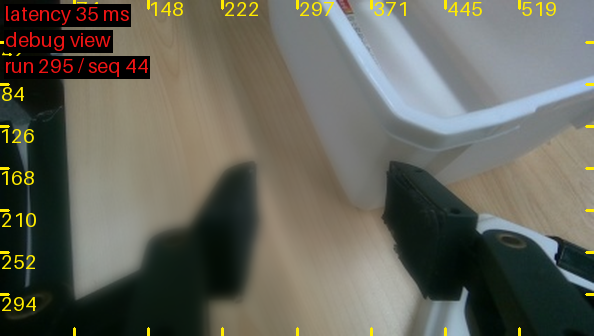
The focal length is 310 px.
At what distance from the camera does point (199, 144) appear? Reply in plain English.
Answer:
I'd estimate 25.1 centimeters.
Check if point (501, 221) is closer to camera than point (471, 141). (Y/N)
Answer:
N.
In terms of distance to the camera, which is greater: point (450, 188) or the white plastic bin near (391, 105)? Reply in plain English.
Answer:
Point (450, 188) is the more distant one.
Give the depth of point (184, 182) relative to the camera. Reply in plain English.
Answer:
23.6 centimeters.
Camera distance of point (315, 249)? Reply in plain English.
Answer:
The camera is 21.5 centimeters from point (315, 249).
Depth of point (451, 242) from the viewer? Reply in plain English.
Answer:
Close to 7.1 centimeters.
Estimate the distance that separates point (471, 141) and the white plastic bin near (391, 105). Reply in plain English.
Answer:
It's about 3.4 centimeters.
